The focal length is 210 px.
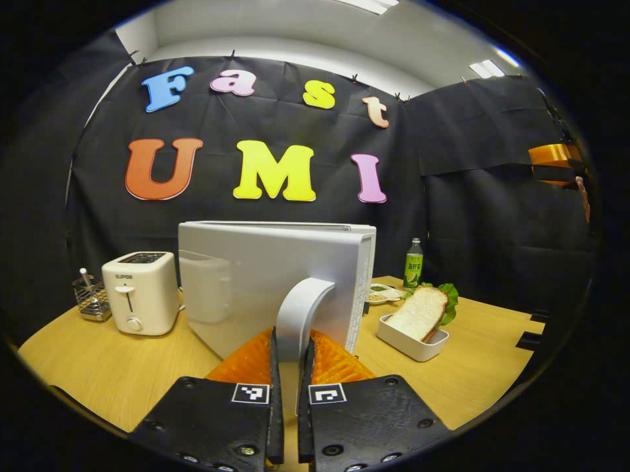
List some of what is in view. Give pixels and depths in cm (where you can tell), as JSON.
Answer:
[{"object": "wire basket", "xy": [90, 298]}, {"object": "white toaster", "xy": [141, 292], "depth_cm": 25.6}, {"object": "small white tray", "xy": [411, 344], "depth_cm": 29.3}, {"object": "green bottle", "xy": [413, 264], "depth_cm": 65.1}]

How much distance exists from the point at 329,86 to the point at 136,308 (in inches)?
53.20

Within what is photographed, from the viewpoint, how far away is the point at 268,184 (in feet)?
2.649

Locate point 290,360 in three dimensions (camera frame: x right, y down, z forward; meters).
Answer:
(-0.013, 0.085, 0.106)

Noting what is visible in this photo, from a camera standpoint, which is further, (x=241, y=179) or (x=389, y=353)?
(x=241, y=179)

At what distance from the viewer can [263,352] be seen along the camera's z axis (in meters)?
0.096

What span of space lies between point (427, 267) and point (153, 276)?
1254 millimetres

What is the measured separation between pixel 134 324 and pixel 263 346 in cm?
34.2

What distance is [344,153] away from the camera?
0.930 m

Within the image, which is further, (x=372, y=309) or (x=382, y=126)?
(x=382, y=126)

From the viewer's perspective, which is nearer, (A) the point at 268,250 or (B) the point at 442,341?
(A) the point at 268,250

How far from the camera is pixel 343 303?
4.98 inches

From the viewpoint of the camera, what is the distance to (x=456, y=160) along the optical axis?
934 mm

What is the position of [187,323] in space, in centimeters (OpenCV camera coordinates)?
(-27.5, 22.0, 36.0)

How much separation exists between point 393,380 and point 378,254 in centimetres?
97.8

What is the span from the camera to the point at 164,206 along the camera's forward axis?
0.608 meters

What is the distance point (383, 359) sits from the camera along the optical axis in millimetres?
296

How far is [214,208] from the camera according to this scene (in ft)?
2.330
